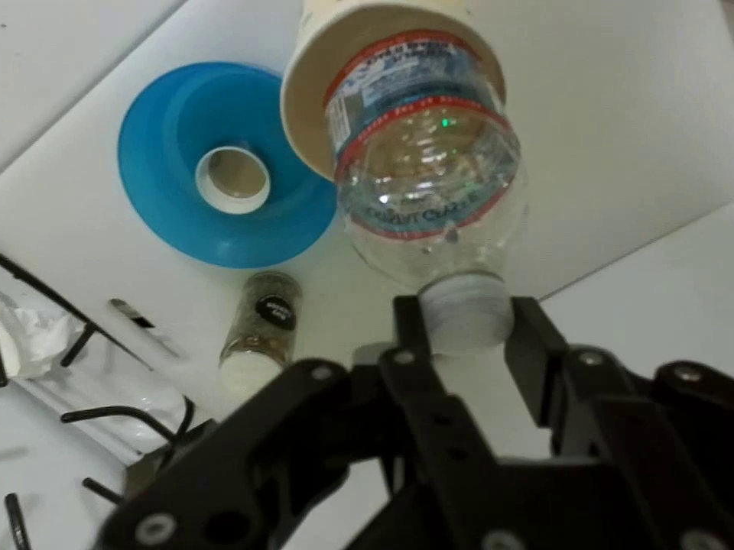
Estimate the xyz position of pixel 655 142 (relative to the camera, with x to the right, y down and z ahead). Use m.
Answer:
(0.174, -0.080, 0.341)

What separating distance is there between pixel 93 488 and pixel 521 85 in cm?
37.8

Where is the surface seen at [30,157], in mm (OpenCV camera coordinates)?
(-208, -73, 346)

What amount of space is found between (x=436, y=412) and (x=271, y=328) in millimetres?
253

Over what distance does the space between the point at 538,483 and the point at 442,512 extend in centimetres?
2.4

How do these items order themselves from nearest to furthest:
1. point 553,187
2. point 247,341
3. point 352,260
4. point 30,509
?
point 247,341, point 553,187, point 352,260, point 30,509

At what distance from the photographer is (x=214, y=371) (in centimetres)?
44.6

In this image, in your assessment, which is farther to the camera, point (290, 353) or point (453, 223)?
point (290, 353)

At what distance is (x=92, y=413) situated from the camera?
1.300 feet

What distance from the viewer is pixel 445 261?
168 millimetres

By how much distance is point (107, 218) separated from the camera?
0.369 m

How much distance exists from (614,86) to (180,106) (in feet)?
0.811

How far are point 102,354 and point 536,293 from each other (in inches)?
14.06

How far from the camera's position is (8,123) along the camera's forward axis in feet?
1.107

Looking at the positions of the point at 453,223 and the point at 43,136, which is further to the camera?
the point at 43,136

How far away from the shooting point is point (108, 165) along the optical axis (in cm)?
34.8

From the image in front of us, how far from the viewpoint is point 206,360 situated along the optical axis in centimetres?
44.0

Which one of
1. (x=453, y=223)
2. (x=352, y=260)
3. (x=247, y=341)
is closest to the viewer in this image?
(x=453, y=223)

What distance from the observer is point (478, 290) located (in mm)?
156

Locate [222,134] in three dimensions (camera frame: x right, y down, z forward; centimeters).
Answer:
(-8.5, -8.3, 32.9)

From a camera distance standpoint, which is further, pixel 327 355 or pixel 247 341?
pixel 327 355

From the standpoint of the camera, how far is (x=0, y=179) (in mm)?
355

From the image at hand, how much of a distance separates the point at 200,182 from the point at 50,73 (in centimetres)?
10.2
